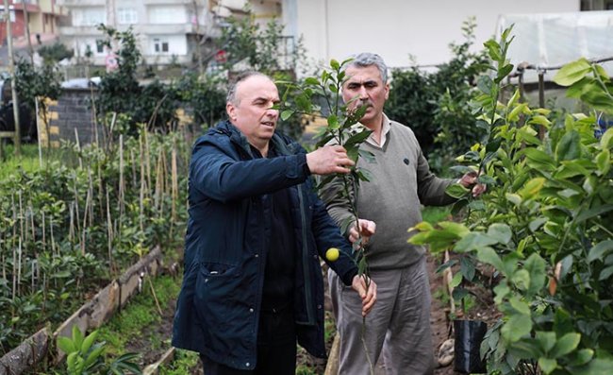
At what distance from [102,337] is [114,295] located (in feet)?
1.77

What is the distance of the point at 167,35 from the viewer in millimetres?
38844

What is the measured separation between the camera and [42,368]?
5293 millimetres

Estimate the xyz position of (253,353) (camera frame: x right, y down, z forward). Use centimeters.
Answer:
(-22, 67, 361)

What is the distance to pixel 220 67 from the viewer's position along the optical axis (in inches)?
594

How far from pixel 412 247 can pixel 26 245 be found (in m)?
3.03

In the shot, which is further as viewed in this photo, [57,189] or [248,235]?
[57,189]

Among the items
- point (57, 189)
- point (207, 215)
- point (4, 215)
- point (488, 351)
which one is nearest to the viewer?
point (488, 351)

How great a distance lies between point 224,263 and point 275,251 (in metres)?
0.24

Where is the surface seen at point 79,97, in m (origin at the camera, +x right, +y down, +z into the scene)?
(-4.62, -1.83, 18.22)

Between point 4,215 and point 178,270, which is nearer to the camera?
point 4,215

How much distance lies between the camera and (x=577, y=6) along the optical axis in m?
17.4

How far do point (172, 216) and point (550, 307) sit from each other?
6447mm

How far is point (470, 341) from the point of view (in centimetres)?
490

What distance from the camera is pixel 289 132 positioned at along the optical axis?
13.2 meters

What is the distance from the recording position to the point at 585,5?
1925 cm

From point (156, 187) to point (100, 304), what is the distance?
2120 mm

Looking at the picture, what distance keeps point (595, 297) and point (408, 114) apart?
10.5 metres

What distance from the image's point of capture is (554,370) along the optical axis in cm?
178

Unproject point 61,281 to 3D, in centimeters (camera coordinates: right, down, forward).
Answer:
(-170, 66, 622)

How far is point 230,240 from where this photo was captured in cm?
360

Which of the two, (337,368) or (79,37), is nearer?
(337,368)

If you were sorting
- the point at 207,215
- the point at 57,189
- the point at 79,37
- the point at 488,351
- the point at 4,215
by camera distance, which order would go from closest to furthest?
the point at 488,351 < the point at 207,215 < the point at 4,215 < the point at 57,189 < the point at 79,37
